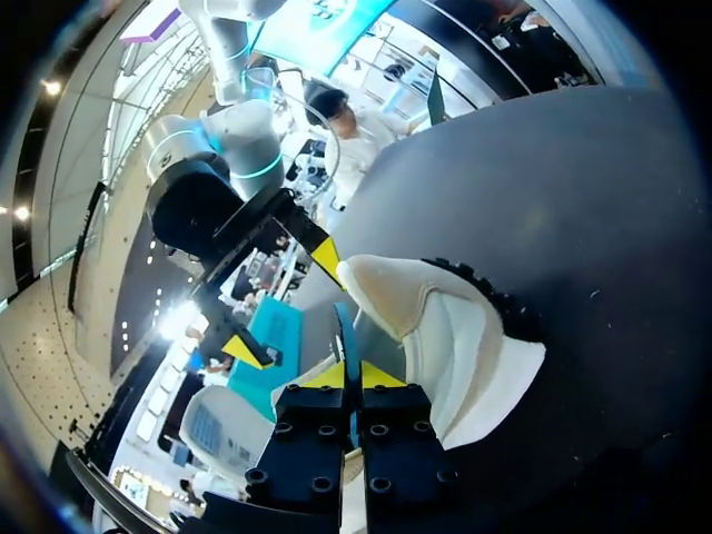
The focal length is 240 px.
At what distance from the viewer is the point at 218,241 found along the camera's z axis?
0.583ft

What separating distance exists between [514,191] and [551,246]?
79mm

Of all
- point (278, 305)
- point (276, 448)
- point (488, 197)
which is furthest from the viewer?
point (278, 305)

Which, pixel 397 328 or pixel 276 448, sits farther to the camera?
pixel 397 328

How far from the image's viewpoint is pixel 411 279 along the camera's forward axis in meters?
0.094

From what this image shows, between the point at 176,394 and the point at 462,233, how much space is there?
6250 millimetres

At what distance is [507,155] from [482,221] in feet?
0.309

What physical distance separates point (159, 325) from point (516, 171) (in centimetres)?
685.6

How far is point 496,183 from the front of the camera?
20.5 centimetres

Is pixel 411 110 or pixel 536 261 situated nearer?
pixel 536 261

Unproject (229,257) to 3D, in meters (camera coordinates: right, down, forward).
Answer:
(-0.108, -0.013, 0.184)

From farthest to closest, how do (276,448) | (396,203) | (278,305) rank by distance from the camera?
(278,305)
(396,203)
(276,448)

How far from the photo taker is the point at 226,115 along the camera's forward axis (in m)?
0.240

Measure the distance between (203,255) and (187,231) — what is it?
3.4cm

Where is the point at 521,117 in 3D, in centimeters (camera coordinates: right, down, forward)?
(21.1, -19.5, 19.1)

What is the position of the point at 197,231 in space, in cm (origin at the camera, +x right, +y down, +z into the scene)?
(-12.5, -3.2, 15.6)

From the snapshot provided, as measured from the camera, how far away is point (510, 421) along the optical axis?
0.097 meters

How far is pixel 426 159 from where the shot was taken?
1.342 feet

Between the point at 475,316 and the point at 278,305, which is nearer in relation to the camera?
the point at 475,316

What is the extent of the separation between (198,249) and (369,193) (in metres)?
0.585

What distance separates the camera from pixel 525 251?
0.146m

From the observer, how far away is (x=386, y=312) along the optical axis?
8.7cm

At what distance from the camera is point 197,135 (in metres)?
0.207
